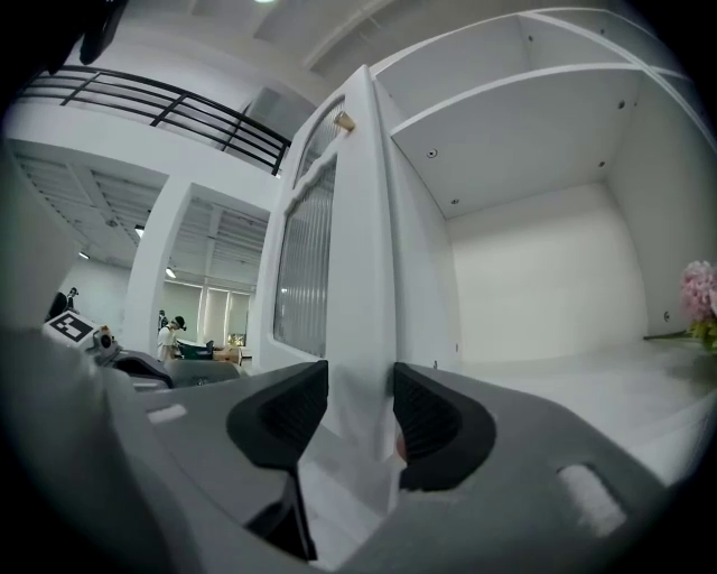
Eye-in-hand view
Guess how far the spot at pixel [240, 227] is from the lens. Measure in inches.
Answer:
74.4 in
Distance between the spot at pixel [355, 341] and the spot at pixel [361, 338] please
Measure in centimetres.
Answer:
0.5 cm
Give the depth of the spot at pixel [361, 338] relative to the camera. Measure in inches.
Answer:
4.2 in
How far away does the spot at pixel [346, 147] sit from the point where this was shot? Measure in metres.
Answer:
0.150 m
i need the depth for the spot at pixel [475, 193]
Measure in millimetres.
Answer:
244 mm
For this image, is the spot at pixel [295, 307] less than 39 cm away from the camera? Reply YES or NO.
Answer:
YES
